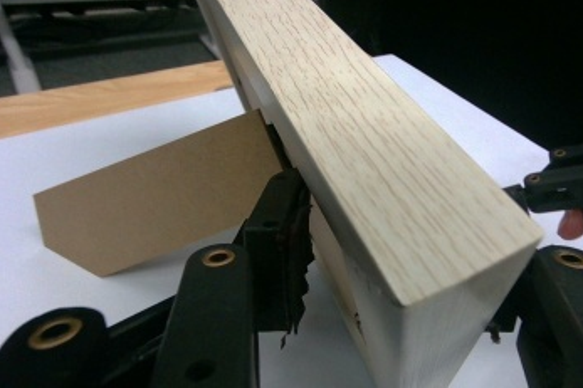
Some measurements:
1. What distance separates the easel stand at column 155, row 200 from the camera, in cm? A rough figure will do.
20
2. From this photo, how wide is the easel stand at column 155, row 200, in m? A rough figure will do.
0.06
